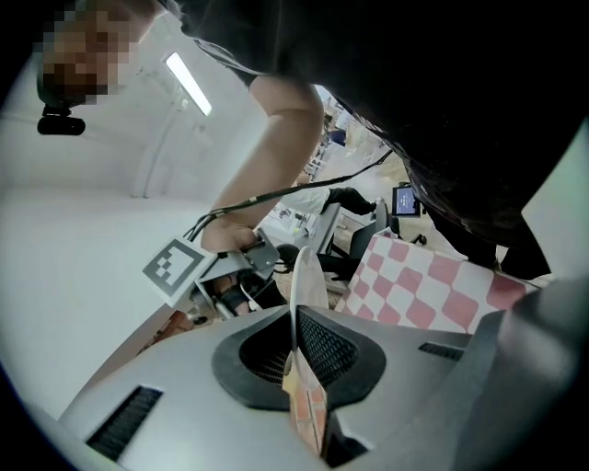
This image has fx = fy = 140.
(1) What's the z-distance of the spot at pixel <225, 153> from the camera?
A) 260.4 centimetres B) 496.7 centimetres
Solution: A) 260.4 centimetres
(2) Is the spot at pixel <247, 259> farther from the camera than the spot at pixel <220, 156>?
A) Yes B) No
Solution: B) No
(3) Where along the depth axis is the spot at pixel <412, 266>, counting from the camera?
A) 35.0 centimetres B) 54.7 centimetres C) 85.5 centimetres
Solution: A) 35.0 centimetres
